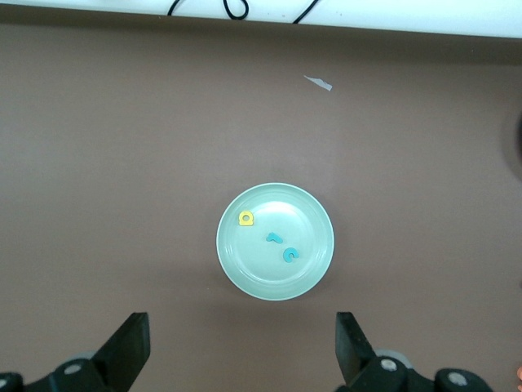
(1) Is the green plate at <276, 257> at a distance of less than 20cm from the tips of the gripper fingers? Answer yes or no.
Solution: no
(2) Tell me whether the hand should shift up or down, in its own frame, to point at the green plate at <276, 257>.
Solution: down
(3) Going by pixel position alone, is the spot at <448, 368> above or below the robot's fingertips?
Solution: below
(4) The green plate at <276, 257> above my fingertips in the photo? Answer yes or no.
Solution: yes
